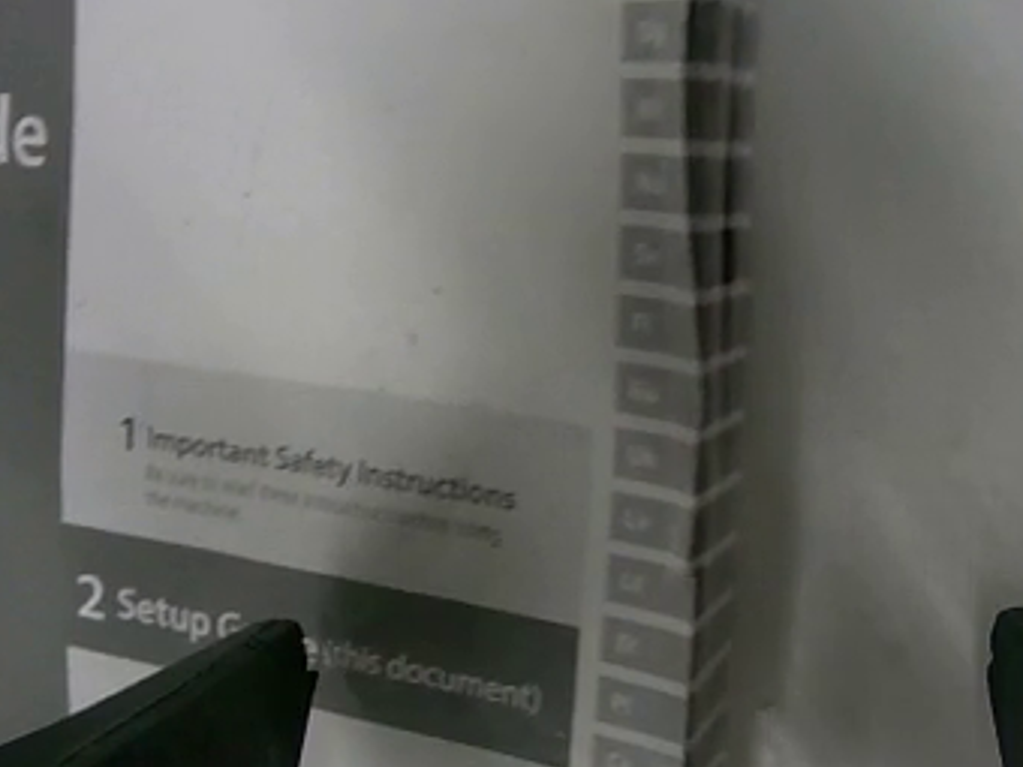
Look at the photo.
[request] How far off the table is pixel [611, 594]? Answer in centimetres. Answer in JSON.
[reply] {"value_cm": 2.1}
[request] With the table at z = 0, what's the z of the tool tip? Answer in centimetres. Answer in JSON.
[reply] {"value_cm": 1.7}
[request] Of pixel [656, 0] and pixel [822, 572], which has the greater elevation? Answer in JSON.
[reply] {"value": "pixel [656, 0]"}
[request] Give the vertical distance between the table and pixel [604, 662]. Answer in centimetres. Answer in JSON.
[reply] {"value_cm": 2.1}
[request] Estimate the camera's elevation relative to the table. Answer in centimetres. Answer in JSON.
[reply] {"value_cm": 15.5}
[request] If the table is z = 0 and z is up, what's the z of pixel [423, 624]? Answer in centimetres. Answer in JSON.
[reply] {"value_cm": 1.9}
